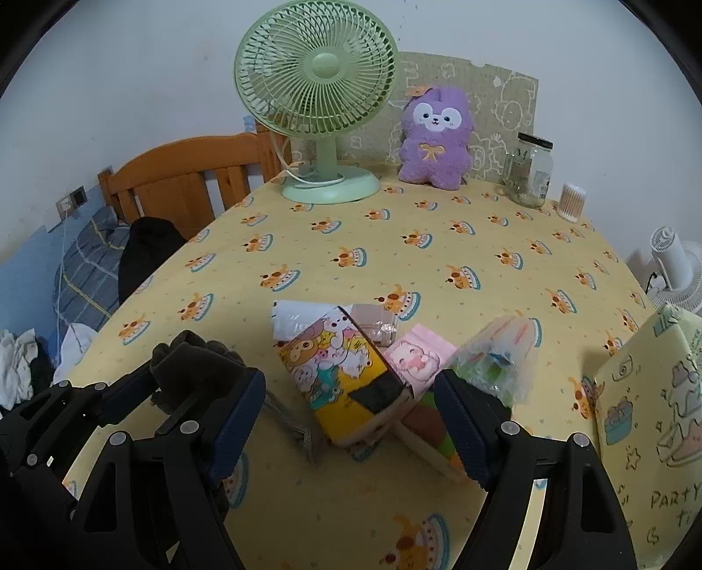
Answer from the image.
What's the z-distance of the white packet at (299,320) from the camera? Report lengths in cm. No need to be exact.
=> 19 cm.
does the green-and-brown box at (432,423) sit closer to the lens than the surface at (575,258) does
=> Yes.
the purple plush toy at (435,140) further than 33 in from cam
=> No.
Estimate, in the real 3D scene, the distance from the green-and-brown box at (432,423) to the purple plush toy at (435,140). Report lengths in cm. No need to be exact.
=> 46 cm.
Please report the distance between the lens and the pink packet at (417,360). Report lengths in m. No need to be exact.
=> 0.17 m.
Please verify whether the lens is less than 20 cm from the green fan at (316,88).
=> No.
